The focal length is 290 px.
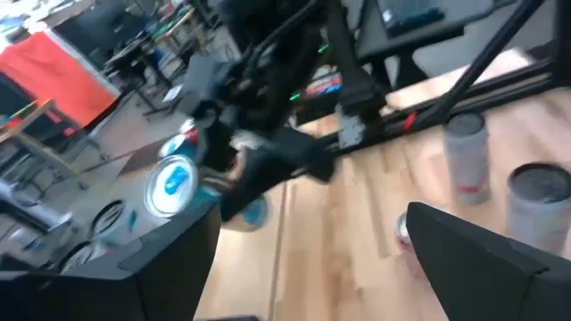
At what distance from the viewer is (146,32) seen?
3.766 m

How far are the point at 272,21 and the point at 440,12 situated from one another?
0.758 meters

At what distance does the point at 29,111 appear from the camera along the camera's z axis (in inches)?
130.62

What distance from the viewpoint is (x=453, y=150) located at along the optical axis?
411 millimetres

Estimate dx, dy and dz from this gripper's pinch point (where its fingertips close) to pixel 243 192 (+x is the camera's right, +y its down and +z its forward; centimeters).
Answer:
(-5.1, 0.7, 15.2)

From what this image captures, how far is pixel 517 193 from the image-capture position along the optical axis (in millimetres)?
304

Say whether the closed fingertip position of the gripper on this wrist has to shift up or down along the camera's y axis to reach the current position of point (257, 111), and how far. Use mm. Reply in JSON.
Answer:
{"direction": "up", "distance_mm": 66}

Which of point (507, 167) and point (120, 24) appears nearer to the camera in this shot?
point (507, 167)

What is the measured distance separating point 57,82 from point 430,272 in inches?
201.75

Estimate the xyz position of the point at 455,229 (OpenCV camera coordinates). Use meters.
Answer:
(0.047, 0.019, 0.081)

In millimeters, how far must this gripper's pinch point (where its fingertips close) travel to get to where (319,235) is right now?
478

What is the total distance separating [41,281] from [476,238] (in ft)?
0.294

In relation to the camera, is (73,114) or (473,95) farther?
(73,114)

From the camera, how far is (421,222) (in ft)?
0.317

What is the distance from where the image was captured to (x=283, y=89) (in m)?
0.266

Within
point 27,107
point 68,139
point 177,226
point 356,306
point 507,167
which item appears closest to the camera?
point 177,226

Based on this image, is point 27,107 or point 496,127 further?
point 27,107

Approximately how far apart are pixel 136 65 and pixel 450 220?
4369 millimetres

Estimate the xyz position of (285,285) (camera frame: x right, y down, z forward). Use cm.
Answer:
(-0.5, 22.4, 52.7)

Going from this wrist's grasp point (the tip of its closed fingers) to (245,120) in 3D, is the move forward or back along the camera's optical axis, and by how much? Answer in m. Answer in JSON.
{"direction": "forward", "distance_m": 0.159}

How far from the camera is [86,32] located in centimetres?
341.4

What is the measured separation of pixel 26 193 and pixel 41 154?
76.0 cm

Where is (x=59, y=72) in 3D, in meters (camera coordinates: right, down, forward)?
(-3.148, -1.246, 3.934)

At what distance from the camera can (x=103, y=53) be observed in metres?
3.599

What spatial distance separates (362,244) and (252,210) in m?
0.279

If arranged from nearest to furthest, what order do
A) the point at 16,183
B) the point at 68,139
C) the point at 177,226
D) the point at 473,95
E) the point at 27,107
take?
1. the point at 177,226
2. the point at 473,95
3. the point at 16,183
4. the point at 27,107
5. the point at 68,139

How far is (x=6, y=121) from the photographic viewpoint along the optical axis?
3201 mm
